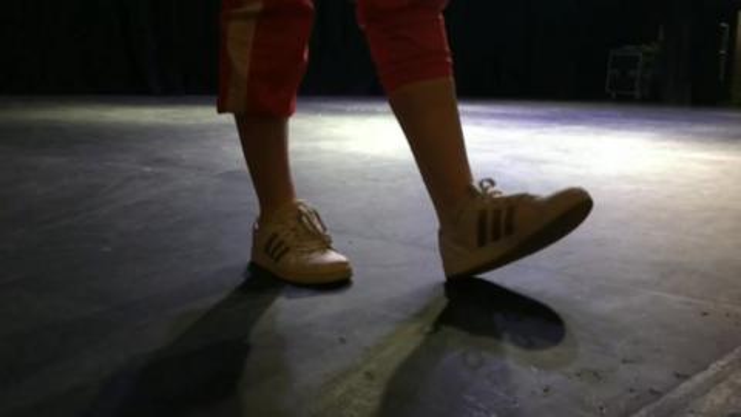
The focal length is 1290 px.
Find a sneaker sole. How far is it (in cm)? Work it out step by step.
Location: (534, 240)
Endpoints: (448, 278), (593, 206)
Size in pixels = √((593 - 448)² + (278 - 206)²) = 162 px
Actual size ≈ 27.5 cm
Depth = focal length · actual size / size in pixels = 1290 · 27.5 / 162 = 219.0 cm
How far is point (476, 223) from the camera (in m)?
2.234
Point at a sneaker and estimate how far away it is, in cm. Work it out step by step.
Location: (507, 227)
Endpoints: (440, 249), (590, 200)
Size in pixels = √((590 - 440)² + (249 - 200)²) = 158 px
Actual size ≈ 27.0 cm
Depth = focal length · actual size / size in pixels = 1290 · 27.0 / 158 = 220.4 cm
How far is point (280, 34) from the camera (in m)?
2.385
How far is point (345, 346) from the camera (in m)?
1.953
